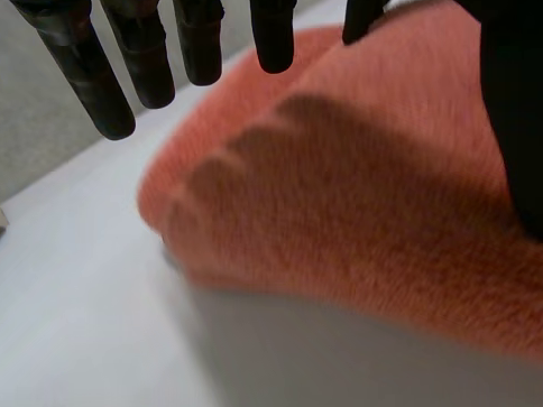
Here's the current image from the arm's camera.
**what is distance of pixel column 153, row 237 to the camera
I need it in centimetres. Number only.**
27.2

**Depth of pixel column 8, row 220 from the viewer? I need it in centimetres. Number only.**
48.6

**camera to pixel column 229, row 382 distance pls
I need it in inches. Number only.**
6.3

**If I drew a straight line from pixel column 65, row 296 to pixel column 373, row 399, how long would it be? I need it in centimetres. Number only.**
19.7

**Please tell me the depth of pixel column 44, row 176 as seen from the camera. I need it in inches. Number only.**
24.5

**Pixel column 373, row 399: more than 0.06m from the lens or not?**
yes

